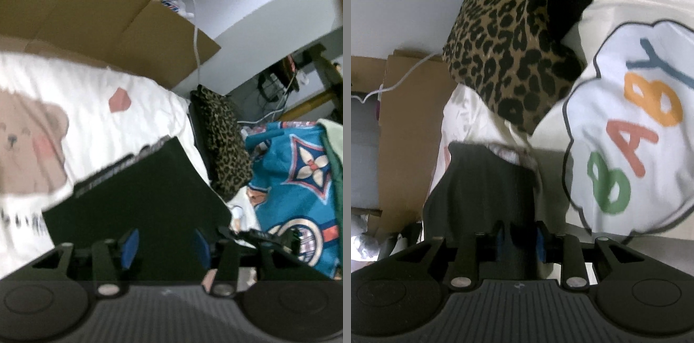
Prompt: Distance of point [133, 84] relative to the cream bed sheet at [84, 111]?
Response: 16.9 cm

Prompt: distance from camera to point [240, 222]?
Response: 52.8 cm

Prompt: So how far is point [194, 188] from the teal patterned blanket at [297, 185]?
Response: 35.8 cm

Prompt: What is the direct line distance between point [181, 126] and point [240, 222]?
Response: 31.5 cm

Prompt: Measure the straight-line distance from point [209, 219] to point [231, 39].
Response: 47.6 cm

